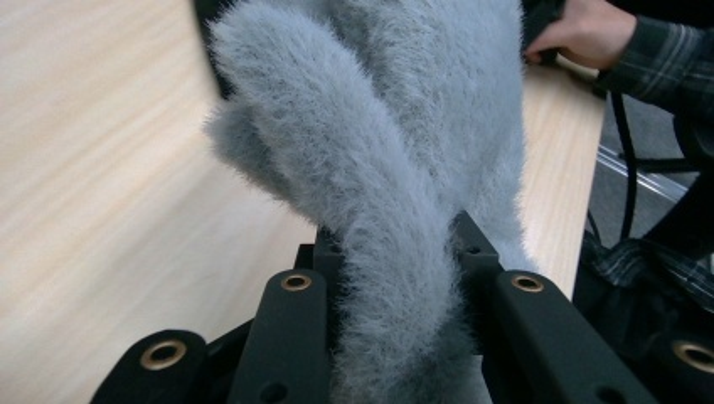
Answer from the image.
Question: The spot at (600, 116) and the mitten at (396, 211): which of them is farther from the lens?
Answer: the spot at (600, 116)

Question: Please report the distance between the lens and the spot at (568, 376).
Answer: 5.0cm

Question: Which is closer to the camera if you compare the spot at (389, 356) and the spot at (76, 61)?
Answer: the spot at (389, 356)

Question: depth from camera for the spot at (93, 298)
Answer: 22.0cm

